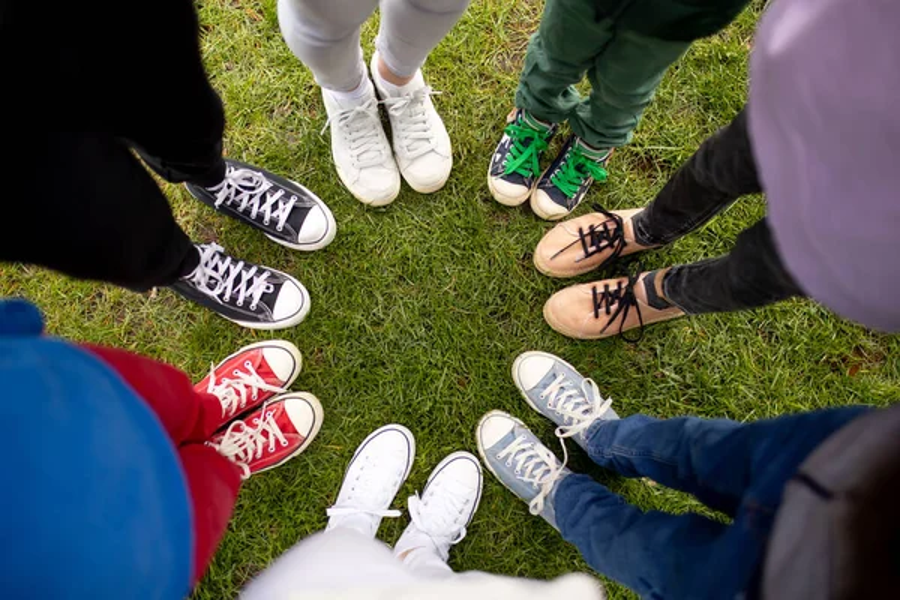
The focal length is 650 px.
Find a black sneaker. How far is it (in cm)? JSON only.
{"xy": [270, 206], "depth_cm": 108.4}
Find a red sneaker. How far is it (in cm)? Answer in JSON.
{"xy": [270, 432], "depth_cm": 102.9}
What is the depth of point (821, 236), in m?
0.53
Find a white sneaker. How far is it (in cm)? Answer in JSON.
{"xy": [417, 134], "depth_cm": 111.1}
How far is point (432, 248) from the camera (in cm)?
112.9
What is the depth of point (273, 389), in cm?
105.6
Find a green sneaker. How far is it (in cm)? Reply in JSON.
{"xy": [518, 158], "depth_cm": 112.1}
